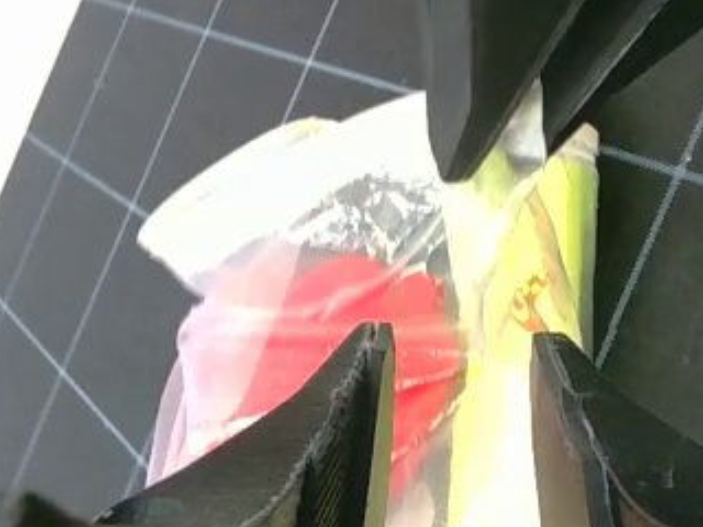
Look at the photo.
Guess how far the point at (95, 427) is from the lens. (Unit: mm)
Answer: Approx. 480 millimetres
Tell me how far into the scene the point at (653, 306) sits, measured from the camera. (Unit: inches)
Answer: Approx. 10.2 inches
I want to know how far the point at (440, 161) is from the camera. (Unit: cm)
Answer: Approx. 16.7 centimetres
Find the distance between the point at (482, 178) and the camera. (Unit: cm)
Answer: Approx. 17.1 centimetres
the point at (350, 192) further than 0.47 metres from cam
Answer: No
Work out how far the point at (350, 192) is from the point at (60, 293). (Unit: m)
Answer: Approx. 0.396 metres
